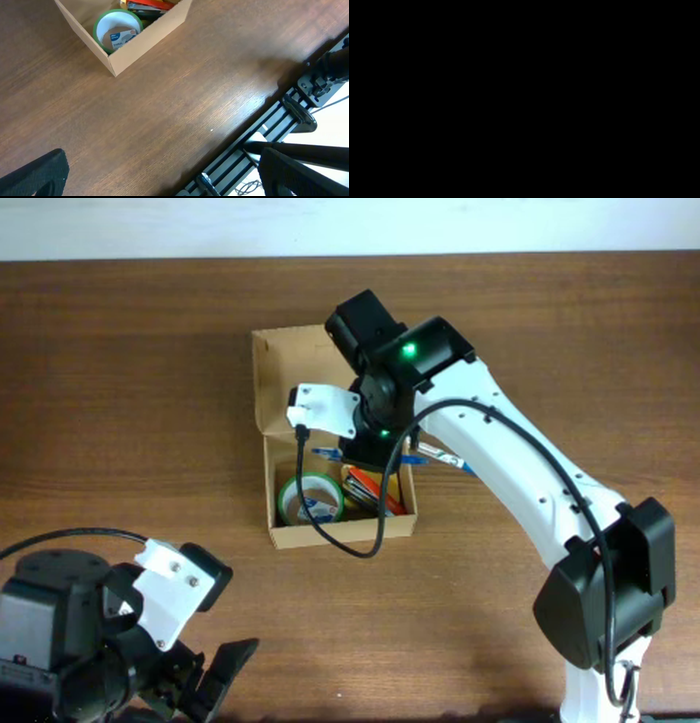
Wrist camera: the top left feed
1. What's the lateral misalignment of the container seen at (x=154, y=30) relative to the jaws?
Best guess: 0.8 in to the left.
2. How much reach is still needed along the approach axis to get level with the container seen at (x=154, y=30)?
Around 10.5 in to go.
